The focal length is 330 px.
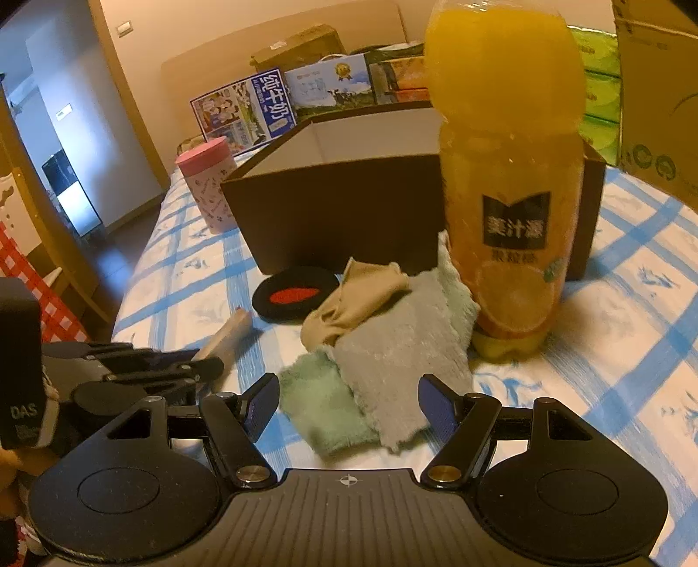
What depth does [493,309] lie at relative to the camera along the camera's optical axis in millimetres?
191

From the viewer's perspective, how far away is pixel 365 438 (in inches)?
7.30

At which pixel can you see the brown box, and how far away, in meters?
(349, 192), 0.256 meters

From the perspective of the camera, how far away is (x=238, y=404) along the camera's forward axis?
0.106 meters

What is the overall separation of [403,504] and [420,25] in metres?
2.018

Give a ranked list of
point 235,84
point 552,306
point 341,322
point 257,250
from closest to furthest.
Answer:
1. point 552,306
2. point 341,322
3. point 257,250
4. point 235,84

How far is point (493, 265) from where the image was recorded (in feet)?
0.559

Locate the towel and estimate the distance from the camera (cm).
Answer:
[393,362], 20.4 cm

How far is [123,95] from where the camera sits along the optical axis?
3.821 ft

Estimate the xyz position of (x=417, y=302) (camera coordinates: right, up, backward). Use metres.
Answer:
(0.051, -0.002, -0.239)

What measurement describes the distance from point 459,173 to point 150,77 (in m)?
1.850

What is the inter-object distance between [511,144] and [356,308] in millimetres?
163

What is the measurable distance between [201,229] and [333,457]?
466 mm

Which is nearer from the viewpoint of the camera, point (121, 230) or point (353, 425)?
point (353, 425)

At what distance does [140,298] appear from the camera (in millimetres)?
407

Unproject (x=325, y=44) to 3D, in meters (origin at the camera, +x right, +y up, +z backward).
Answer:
(-0.112, 1.222, -1.197)

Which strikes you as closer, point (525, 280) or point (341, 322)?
point (525, 280)

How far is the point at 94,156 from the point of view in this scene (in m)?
2.023

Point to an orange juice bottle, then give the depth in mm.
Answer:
(511, 183), 136 mm

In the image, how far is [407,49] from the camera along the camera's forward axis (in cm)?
117.8
